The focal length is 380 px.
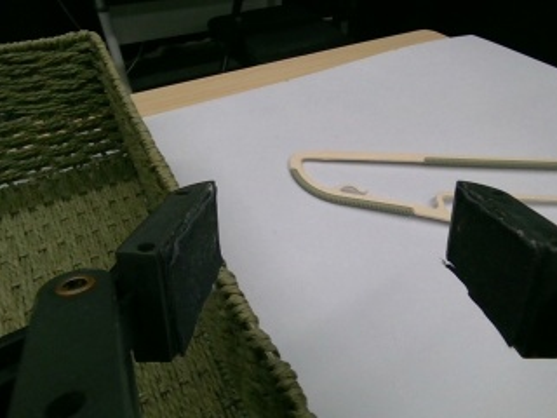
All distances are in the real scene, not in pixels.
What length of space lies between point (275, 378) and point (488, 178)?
1.134 feet

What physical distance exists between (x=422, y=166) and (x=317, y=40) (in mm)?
936

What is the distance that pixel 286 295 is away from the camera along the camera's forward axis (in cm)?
26.4

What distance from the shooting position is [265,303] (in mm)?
259

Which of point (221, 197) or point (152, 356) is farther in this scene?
point (221, 197)

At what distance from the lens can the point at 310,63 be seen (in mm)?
594

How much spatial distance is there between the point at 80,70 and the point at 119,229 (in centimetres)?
13.1

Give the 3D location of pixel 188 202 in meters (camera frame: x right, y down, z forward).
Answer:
(-0.022, -0.001, 0.096)

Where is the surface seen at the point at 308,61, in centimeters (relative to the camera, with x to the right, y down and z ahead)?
(5.0, -23.5, 59.8)

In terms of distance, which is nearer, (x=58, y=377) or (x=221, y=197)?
(x=58, y=377)

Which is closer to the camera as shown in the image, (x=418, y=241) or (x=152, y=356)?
(x=152, y=356)

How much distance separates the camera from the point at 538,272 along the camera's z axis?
0.226ft

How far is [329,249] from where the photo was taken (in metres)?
0.293

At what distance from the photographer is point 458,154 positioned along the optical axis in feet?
1.273

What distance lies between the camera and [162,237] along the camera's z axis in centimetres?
7.9

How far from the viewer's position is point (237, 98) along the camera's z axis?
47.1 centimetres

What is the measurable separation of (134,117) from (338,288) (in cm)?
17.0

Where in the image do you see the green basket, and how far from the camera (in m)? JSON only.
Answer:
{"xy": [32, 175], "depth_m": 0.342}

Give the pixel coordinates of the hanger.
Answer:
(495, 162)
